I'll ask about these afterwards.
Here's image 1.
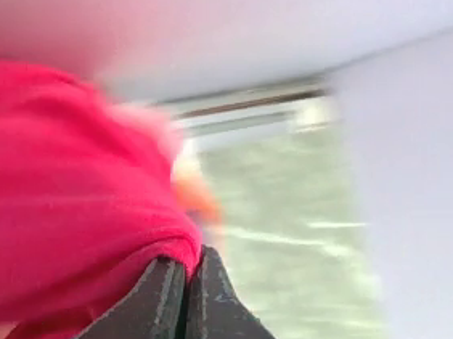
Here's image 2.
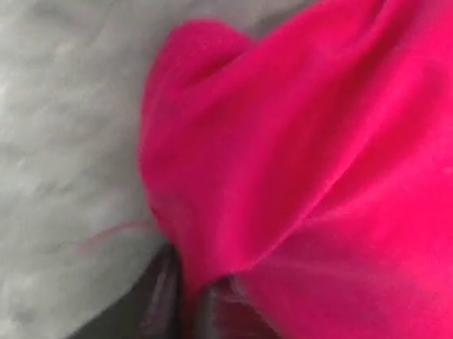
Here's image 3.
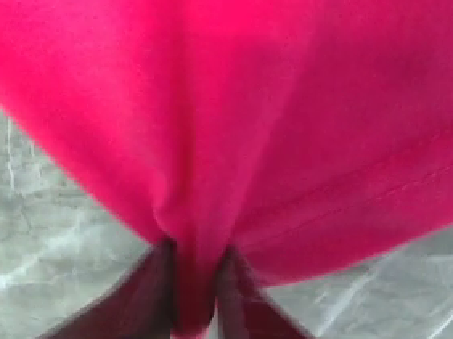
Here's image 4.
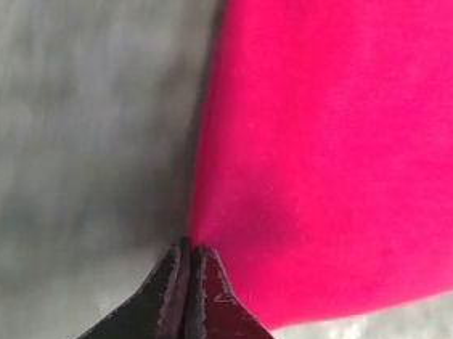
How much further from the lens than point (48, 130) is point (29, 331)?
29 millimeters
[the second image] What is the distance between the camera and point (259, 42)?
133 millimeters
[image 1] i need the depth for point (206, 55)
454 millimeters
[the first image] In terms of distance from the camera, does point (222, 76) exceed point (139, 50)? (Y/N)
Y
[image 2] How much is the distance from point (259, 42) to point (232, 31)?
6 millimeters
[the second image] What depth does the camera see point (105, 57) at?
129 millimeters
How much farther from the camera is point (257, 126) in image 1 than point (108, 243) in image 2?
509 millimeters
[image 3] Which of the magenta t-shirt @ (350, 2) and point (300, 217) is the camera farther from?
Point (300, 217)
